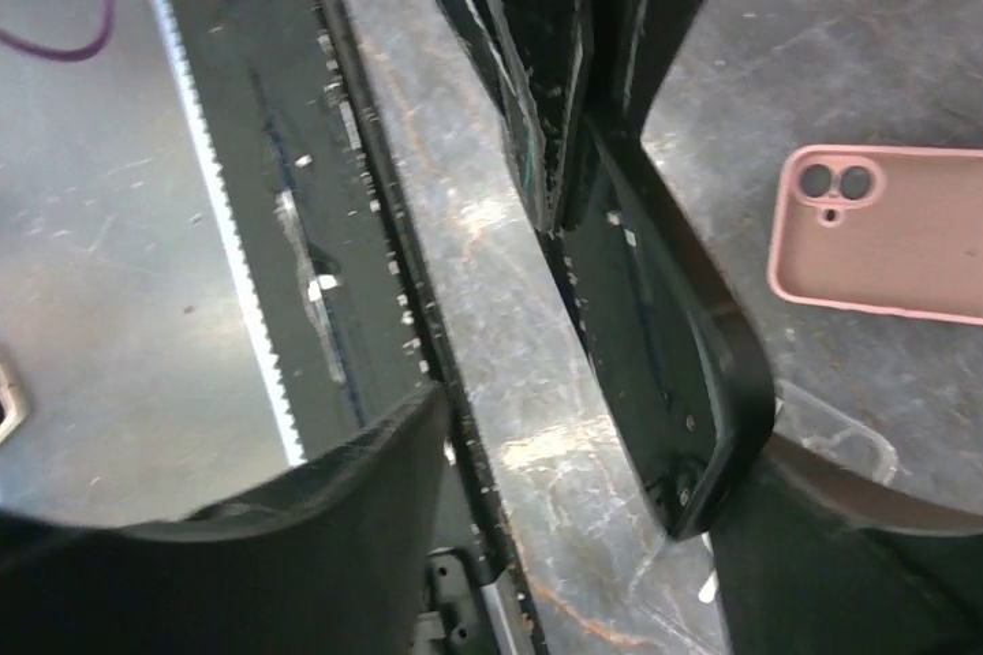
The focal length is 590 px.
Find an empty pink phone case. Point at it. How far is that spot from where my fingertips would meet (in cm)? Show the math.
Where the fingertips would meet: pixel (567, 398), depth: about 14.9 cm
Empty pink phone case: pixel (968, 238), depth: about 26.7 cm
Ahead = object depth - fingertip depth = 26.7 - 14.9 = 11.8 cm
Right of the fingertips: about 18.2 cm
Down from the fingertips: about -5.9 cm
Total distance = sqrt(ahead^2 + right^2 + down^2) = sqrt(11.8^2 + 18.2^2 + (-5.9)^2) = 22.5 cm
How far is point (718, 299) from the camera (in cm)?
8.8
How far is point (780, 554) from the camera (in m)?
0.085
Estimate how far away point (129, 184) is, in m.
0.440
